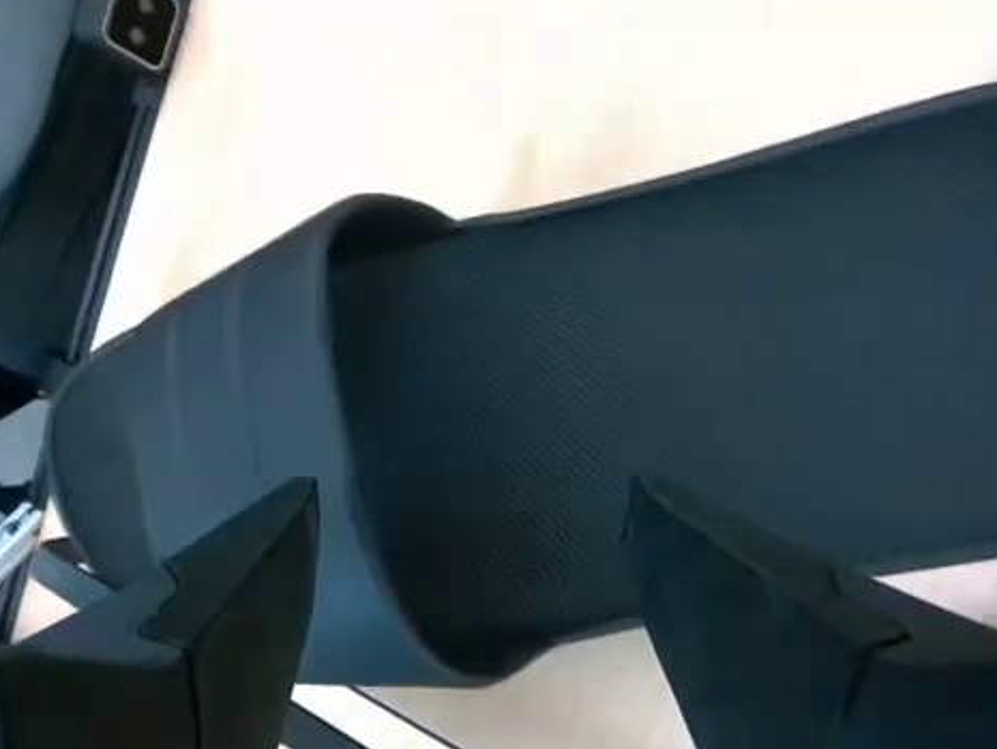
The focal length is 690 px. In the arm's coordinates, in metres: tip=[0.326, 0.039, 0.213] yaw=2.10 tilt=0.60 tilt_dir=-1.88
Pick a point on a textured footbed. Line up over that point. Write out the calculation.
Textured footbed: pixel (777, 329)
Where the gripper would land: (536, 486)
Offset right in the image ≈ 0.047 m
Offset up in the image ≈ 0.031 m
Image right, in the arm's axes = (cos(yaw), sin(yaw)) = (cos(2.10), sin(2.10)) = (-0.505, 0.863)
Image up, in the arm's axes = (-sin(yaw), cos(yaw)) = (-0.863, -0.505)
Move = offset right * image right + offset up * image up = 0.047 * (-0.505, 0.863) + 0.031 * (-0.863, -0.505) = (-0.050, 0.025) m
New position = tip + move = (0.326, 0.039) + (-0.050, 0.025) = (0.276, 0.064) m
Length of the move = sqrt((-0.050)^2 + 0.025^2) = 0.056 m
Lined up already (within 0.02 m)? 0.056 >= 0.02, so no
